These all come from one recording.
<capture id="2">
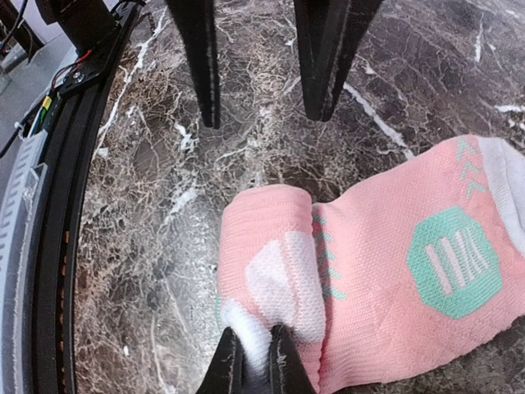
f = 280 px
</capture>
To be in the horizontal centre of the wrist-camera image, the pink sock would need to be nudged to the left.
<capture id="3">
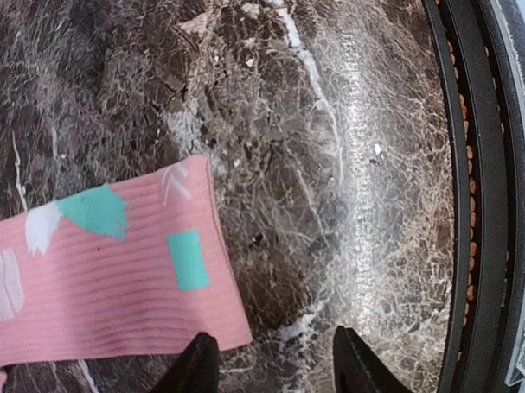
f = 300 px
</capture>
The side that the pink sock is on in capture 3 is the left.
